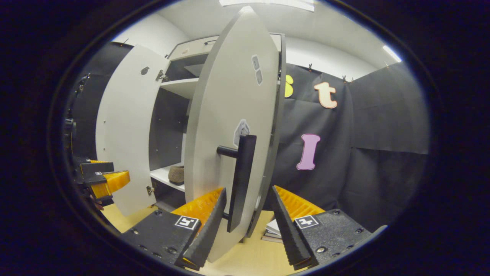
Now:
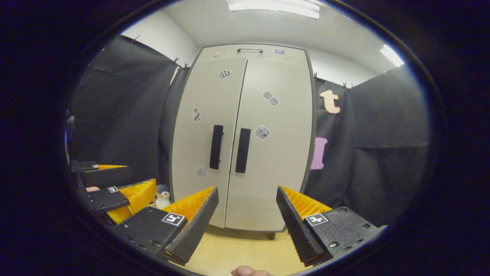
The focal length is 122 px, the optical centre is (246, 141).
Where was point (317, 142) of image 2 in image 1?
[307, 139]
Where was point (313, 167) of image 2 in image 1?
[301, 167]
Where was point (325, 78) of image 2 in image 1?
[322, 69]
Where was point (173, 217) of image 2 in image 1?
on the gripper
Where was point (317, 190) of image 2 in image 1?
[305, 193]
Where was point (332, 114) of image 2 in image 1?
[328, 109]
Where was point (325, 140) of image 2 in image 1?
[318, 137]
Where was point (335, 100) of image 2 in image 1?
[332, 94]
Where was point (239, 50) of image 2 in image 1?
[206, 42]
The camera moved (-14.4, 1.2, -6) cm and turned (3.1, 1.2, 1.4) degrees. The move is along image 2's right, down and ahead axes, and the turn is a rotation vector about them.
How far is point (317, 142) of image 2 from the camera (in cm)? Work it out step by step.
Match in image 1: (307, 139)
Lens distortion: too large to triangulate
Depth ≈ 85.5 cm
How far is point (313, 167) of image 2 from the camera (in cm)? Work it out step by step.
Match in image 1: (301, 167)
Lens distortion: too large to triangulate
Depth ≈ 86.4 cm
